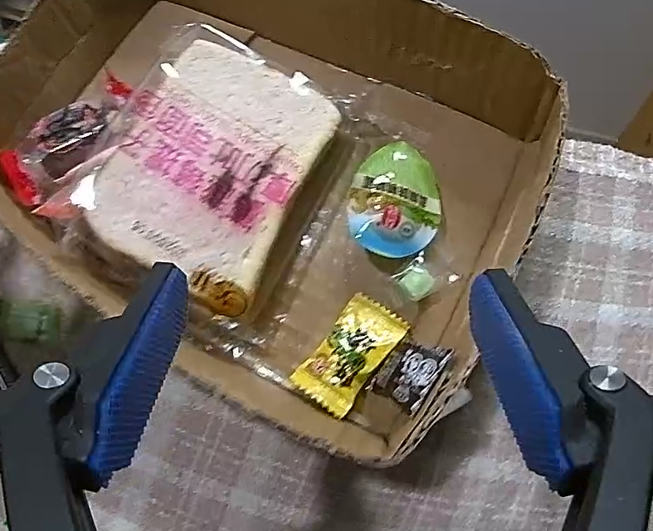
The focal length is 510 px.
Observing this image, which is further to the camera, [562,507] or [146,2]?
[146,2]

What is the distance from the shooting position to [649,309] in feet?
0.69

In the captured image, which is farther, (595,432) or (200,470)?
(200,470)

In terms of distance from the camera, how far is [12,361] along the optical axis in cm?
23.6

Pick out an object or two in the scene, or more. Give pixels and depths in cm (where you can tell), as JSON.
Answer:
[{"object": "green egg-shaped pack", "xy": [392, 199], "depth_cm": 20.7}, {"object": "cardboard box", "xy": [538, 148]}, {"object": "bagged bread", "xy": [213, 158], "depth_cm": 20.0}, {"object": "black candy", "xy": [417, 370], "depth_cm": 18.1}, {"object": "yellow candy", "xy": [352, 352], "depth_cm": 20.7}]

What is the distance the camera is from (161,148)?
0.634 feet

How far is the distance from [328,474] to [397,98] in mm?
180

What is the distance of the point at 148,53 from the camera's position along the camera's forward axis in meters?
0.27

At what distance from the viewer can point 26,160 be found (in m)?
0.23

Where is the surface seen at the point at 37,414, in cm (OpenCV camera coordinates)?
(-4.4, 2.6, 6.9)

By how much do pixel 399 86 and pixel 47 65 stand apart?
0.638ft

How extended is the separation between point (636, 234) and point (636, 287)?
0.088ft

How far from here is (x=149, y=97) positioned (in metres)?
0.20

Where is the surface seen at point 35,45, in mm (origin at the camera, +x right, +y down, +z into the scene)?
(-159, -110, 225)

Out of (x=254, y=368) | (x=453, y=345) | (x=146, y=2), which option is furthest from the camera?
(x=146, y=2)

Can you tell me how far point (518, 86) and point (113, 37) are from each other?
0.759 feet

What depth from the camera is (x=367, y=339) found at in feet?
0.69

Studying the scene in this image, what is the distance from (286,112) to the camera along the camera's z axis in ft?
0.69
